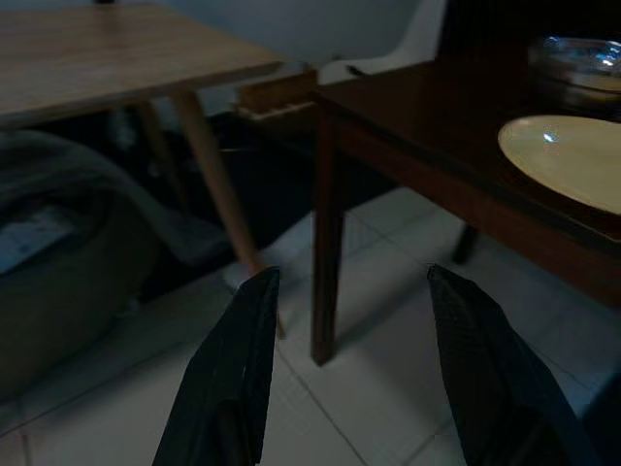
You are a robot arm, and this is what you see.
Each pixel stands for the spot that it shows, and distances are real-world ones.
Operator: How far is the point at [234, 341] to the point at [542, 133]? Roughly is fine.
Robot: 458mm
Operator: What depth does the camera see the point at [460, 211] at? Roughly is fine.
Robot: 446mm
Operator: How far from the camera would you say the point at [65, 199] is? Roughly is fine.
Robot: 831mm
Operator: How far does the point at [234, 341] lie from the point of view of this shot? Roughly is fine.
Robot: 75mm
